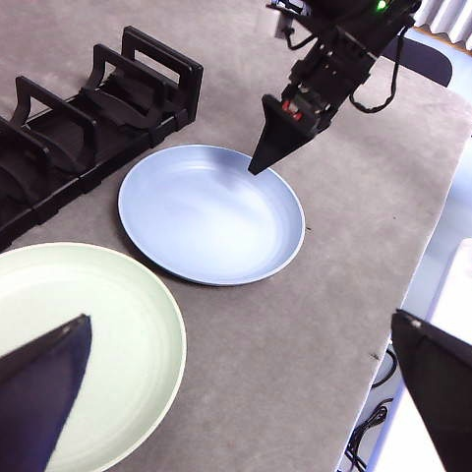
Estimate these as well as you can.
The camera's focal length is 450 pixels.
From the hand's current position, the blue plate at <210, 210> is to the left.
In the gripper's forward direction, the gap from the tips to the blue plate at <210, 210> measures 14.3 inches.
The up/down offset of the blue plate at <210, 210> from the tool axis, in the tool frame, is 3.0 inches down.
